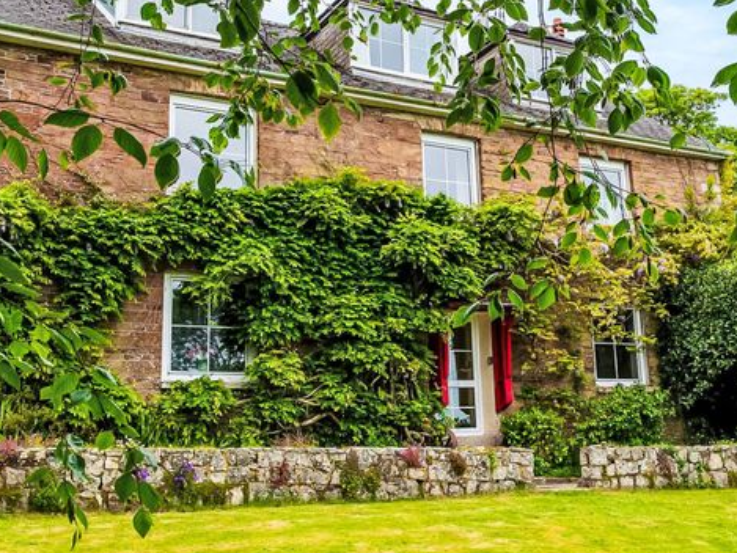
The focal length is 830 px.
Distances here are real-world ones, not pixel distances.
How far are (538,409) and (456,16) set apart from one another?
1145cm

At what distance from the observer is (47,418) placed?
424 inches

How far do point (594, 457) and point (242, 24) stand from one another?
11000mm

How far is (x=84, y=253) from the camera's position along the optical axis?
39.1 feet

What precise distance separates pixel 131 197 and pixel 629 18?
36.1ft

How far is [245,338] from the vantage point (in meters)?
12.8

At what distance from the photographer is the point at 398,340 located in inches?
531

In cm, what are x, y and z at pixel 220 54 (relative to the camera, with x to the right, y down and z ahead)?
(-251, -382, 1439)

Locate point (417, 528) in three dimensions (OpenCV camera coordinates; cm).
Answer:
(52, 259, 874)

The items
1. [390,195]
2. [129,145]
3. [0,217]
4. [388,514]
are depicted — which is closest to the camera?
[129,145]

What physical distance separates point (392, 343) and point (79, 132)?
11518 mm

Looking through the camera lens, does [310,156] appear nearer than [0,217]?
No

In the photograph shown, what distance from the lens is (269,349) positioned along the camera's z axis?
502 inches

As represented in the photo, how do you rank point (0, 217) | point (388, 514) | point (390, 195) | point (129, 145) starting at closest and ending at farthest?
point (129, 145) < point (388, 514) < point (0, 217) < point (390, 195)

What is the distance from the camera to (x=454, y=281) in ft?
44.4

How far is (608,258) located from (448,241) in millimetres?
3995

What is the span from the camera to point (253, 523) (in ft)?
29.1

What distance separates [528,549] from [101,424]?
609 cm

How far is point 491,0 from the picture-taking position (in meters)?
3.26

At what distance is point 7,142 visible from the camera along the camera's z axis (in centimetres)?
189

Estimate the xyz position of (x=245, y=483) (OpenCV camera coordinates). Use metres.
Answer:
(-1.43, 2.44, 10.22)

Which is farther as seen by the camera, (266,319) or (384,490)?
(266,319)

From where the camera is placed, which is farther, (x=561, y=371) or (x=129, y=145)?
(x=561, y=371)
